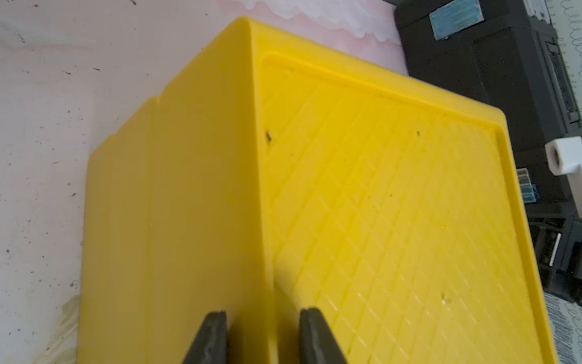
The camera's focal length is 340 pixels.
| point column 560, row 228 depth (from camera) | 33.1 centimetres. |
| farther from lens, point column 569, row 7 or point column 233, row 4 | Point column 569, row 7. |
| farther of point column 549, row 97 and point column 438, row 33 | Point column 438, row 33. |
| point column 547, row 89 camera distance | 48.4 centimetres. |
| point column 19, row 5 camera range | 23.7 centimetres. |
